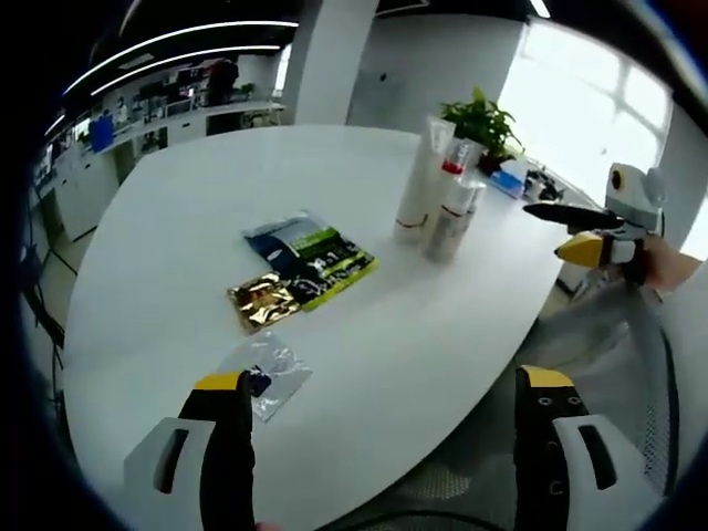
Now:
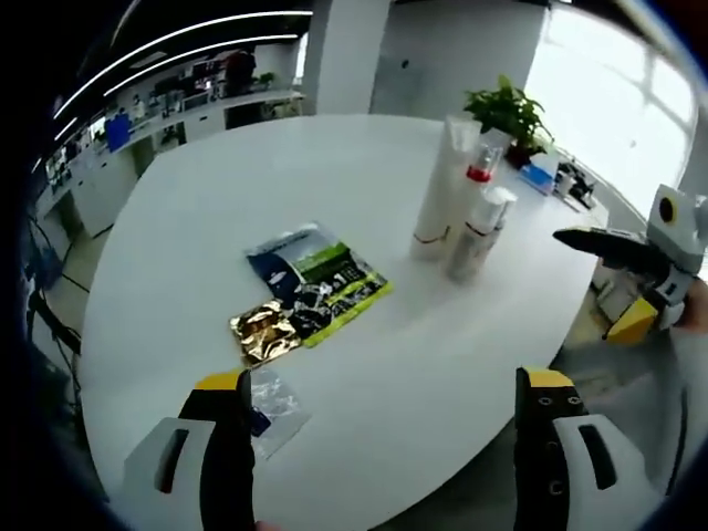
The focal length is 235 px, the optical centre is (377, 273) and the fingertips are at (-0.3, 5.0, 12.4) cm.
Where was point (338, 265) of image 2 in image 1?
[330, 245]
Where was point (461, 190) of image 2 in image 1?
[438, 181]
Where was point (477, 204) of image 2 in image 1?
[452, 190]
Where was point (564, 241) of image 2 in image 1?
[533, 213]
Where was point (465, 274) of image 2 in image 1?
[442, 257]
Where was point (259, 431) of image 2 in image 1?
[259, 391]
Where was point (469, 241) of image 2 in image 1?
[446, 223]
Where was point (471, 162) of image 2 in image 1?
[446, 156]
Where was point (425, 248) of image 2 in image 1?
[406, 232]
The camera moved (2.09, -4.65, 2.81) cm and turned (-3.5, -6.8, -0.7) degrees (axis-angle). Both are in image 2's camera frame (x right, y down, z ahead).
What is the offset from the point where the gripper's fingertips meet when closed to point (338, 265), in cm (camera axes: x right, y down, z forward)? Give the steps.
Match in image 1: (330, 245)
Lens distortion: small
Corrected for the turn = (330, 245) rotated by (3.5, 6.8, 0.7) degrees = (359, 230)
Disparity in y = 230 − 265 = -35 px
Pixels from centre = 230 − 273 = -43 px
Depth = (focal length × move down − pixels from centre × move ahead) ÷ disparity = (235 × (-4.65) − (-43) × 2.81) ÷ (-35) = (-1092.75 − (-120.83)) ÷ (-35) = -971.92 ÷ (-35) = 27.8 cm
Right of the camera = (x − centre x) × depth ÷ focal length = (338 − 377) × 27.8 ÷ 235 = -4.6 cm
Down from the camera = (y − centre y) × depth ÷ focal length = (265 − 273) × 27.8 ÷ 235 = -0.9 cm
From the fingertips = (right, down, depth) − fingertips = (-4.6, -0.9, 27.8) − (-0.3, 5.0, 12.4) = (-4.3, -5.9, 15.4) cm
Is that point where the fingertips would close? no
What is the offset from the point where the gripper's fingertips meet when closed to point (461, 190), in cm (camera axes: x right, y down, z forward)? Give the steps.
Match in image 1: (438, 181)
Lens distortion: too large to triangulate
Depth by eye ≈ 24.5 cm
Right of the camera ≈ 9.6 cm
Down from the camera ≈ -9.4 cm
From the fingertips = (right, down, depth) − fingertips = (9.6, -9.4, 24.5) − (-0.3, 5.0, 12.4) = (9.9, -14.4, 12.1) cm
Is that point where the fingertips would close? no
